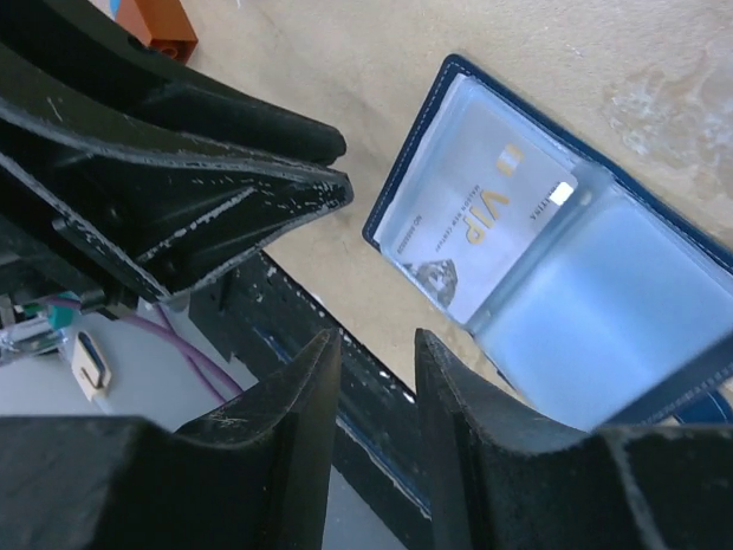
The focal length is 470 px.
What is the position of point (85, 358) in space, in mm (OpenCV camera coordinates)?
(-399, 120, 664)

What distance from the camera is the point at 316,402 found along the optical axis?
100 mm

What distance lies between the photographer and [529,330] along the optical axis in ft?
0.641

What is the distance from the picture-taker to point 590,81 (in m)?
0.163

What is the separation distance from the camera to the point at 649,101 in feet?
0.502

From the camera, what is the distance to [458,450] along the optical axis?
7.1cm

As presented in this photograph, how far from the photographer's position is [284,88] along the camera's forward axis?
0.268 metres

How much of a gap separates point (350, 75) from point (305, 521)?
0.679 ft

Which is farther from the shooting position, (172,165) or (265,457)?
(172,165)

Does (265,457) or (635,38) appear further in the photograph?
(635,38)

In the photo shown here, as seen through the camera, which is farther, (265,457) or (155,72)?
(155,72)

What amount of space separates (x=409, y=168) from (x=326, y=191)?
0.190 ft

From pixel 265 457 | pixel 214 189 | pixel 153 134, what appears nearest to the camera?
pixel 265 457

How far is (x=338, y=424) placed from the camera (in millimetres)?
319

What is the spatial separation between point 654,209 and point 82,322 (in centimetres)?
74.1

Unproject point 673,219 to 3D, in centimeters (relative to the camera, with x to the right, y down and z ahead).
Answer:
(10.1, -1.8, 15.0)

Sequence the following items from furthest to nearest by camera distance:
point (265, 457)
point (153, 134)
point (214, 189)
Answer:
1. point (214, 189)
2. point (153, 134)
3. point (265, 457)

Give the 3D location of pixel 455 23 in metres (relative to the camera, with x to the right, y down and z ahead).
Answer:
(0.037, -0.103, 0.190)

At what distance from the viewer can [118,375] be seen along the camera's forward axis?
643 millimetres

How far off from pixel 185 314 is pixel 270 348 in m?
0.133

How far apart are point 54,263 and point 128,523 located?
5.57 inches

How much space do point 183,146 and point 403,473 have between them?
0.782 ft

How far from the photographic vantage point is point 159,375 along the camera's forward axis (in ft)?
1.761
